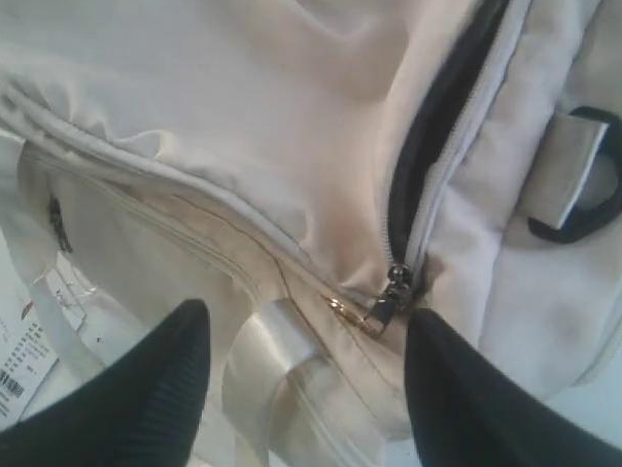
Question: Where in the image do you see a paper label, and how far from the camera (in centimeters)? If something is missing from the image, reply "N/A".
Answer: column 12, row 377, 41 centimetres

